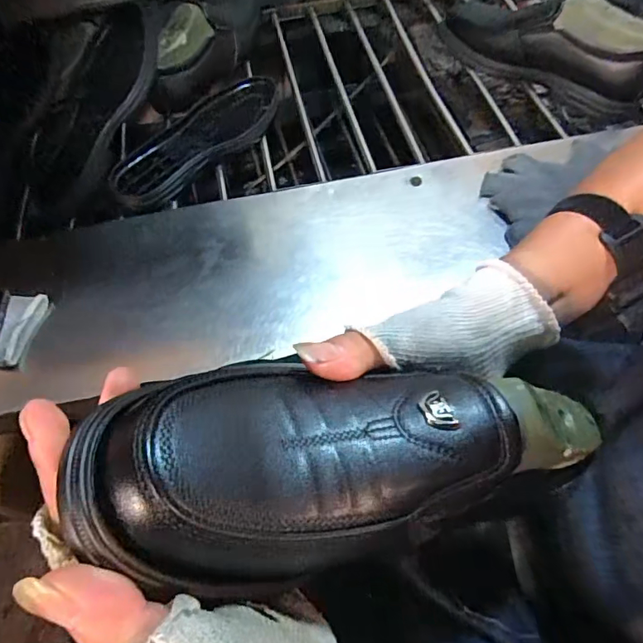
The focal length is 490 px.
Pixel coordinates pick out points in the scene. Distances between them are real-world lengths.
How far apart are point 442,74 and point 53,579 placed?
992 millimetres

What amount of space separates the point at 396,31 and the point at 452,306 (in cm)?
88.4

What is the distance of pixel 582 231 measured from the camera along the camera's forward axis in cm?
33.2

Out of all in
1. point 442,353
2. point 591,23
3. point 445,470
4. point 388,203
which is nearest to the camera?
point 445,470

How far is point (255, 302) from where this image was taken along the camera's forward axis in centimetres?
49.4

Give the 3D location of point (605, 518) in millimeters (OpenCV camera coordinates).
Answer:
(152, 106, 281)

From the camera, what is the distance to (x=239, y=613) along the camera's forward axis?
7.24 inches

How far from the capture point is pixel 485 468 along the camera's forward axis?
0.216 meters

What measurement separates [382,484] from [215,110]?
2.055ft

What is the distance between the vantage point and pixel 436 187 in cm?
57.8

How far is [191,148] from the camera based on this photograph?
2.038 feet

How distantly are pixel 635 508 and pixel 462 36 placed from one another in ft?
2.294

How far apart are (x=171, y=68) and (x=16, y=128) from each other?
0.730 feet

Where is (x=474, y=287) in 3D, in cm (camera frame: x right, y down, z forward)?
(9.4, -2.2, 31.4)

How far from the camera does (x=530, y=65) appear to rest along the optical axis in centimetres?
68.8

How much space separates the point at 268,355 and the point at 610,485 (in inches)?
11.10

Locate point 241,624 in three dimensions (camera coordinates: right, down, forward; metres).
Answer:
(-0.030, 0.110, 0.178)

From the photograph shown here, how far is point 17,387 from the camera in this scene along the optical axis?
0.445 meters

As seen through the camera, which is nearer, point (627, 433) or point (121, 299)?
point (627, 433)

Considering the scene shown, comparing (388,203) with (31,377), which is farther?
(388,203)

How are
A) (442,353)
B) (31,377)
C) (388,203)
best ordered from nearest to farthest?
(442,353)
(31,377)
(388,203)

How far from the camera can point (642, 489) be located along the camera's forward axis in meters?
0.270

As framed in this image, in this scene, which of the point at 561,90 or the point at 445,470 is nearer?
the point at 445,470
